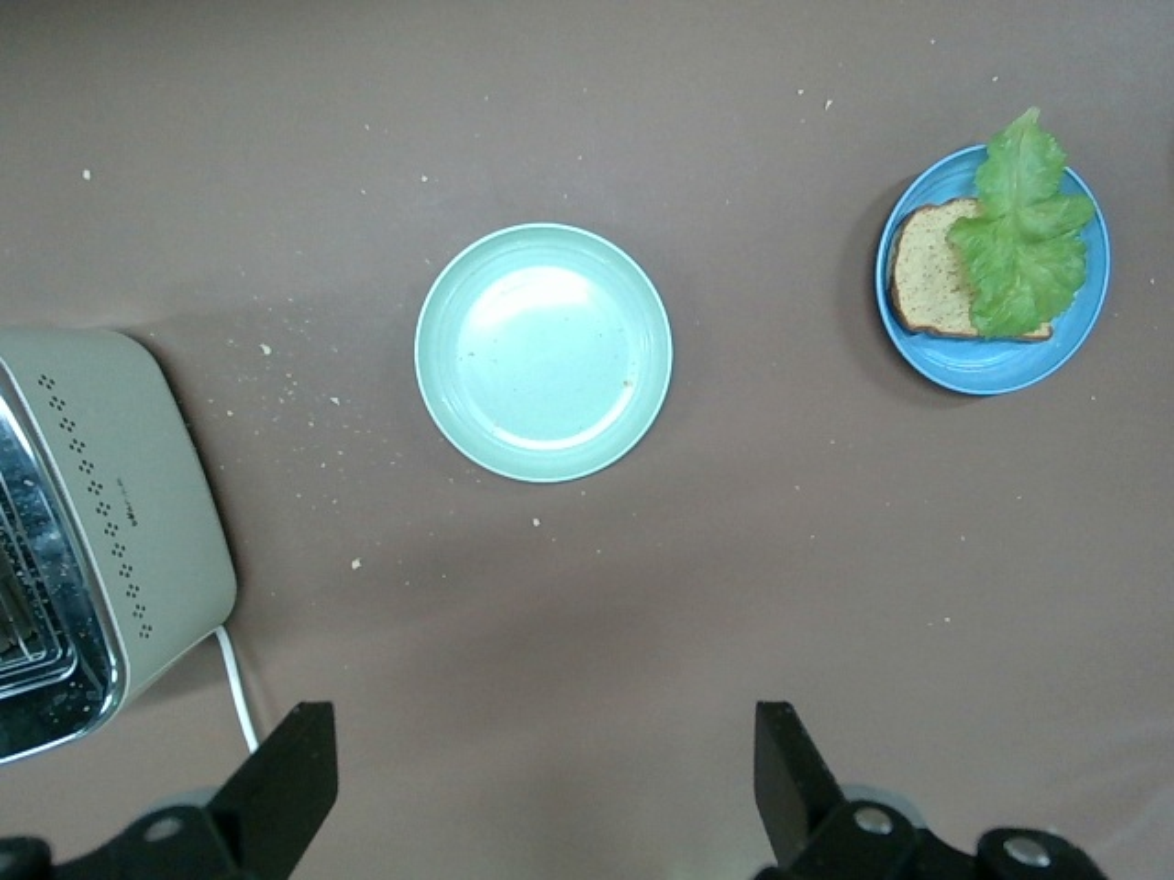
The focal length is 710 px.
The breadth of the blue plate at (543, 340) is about 20 centimeters.
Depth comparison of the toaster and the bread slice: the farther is the bread slice.
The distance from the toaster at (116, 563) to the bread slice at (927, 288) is 61 centimeters.
